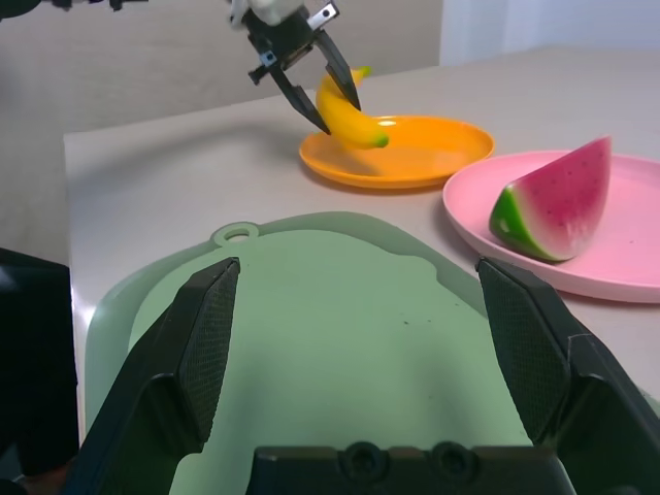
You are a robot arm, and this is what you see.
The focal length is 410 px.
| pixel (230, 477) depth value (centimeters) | 15.3 |
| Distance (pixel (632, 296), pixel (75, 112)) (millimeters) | 1014 |
